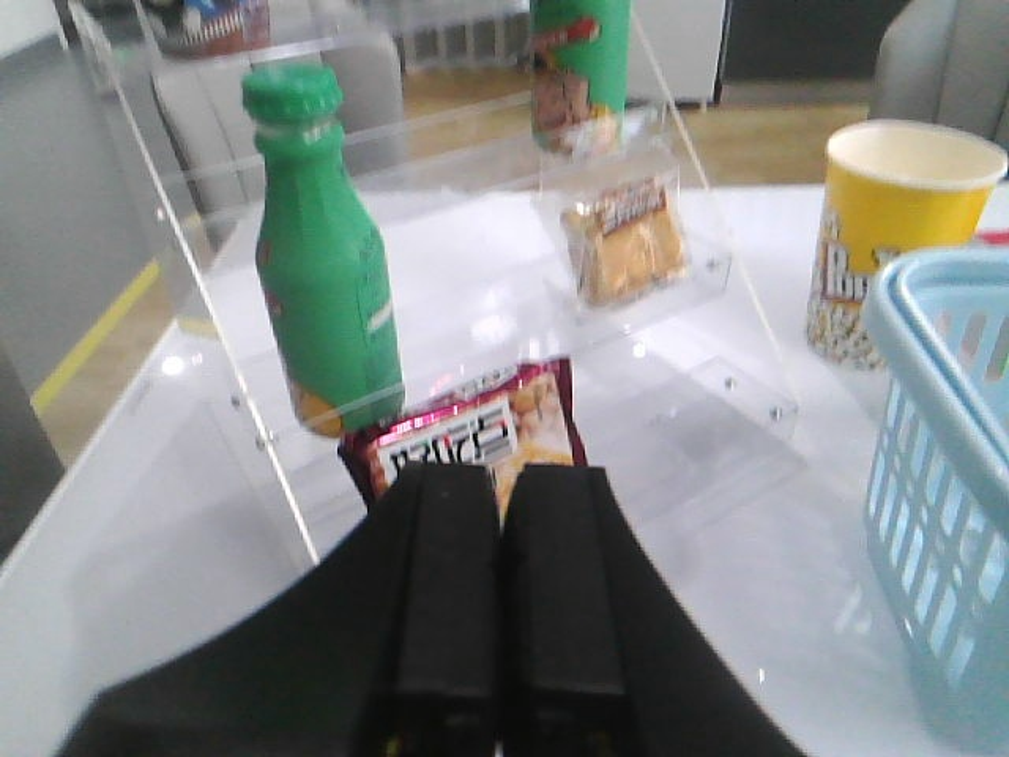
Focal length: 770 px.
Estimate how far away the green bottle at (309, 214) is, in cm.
39.3
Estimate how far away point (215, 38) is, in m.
0.433
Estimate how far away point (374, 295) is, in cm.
40.0
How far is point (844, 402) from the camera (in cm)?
60.6
